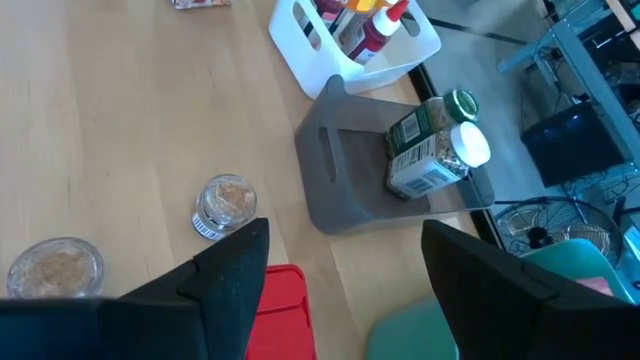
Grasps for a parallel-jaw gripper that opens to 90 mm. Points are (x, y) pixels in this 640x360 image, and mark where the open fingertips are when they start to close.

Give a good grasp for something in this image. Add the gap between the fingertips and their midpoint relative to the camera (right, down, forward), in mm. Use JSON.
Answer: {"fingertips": [[189, 183], [253, 233]], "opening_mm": 62, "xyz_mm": [-74, 23, 251]}

